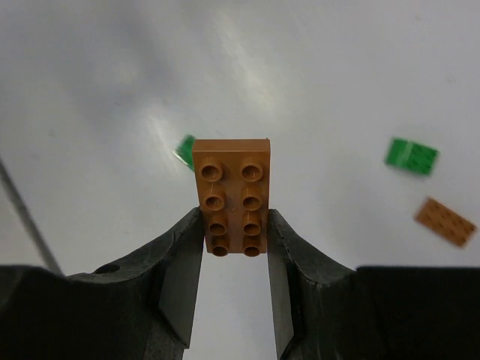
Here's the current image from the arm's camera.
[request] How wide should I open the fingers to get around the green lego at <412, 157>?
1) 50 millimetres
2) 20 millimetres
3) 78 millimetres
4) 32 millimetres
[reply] 4)
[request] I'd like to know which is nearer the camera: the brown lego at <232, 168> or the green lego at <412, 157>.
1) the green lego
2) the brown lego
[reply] 2)
